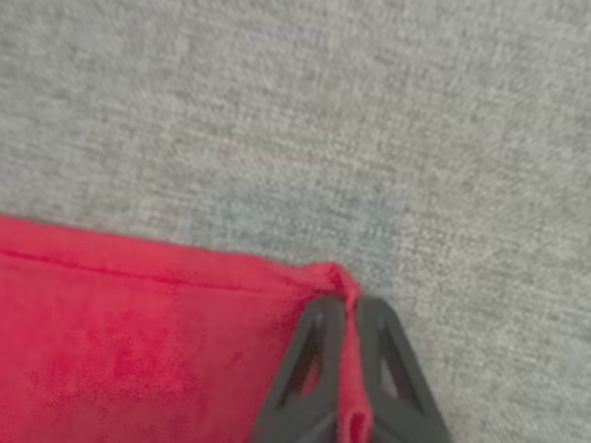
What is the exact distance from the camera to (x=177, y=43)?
100 millimetres

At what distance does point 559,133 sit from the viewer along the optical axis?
97 millimetres

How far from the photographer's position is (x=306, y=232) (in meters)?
0.10

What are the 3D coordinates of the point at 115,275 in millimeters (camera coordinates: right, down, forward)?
(-27, 8, 94)

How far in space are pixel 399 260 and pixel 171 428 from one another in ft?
0.14

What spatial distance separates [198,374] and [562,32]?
77 mm

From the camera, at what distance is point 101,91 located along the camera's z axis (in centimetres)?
9.9

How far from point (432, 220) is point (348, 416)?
0.04 meters

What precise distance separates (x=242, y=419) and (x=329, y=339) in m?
0.02

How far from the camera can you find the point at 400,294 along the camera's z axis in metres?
0.10

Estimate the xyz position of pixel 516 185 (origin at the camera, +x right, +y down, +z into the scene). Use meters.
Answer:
(0.034, -0.006, 0.096)

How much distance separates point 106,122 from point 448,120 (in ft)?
0.17

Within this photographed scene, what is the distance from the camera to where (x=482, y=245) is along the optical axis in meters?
0.10

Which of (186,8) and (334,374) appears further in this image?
(186,8)

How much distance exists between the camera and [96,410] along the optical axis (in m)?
0.09

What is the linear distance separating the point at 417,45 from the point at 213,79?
3.2cm

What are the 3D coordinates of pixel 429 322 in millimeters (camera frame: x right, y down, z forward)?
(21, 16, 95)

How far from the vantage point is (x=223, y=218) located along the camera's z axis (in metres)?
0.10

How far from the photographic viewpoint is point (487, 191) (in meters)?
0.10

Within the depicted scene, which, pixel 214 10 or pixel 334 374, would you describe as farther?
pixel 214 10
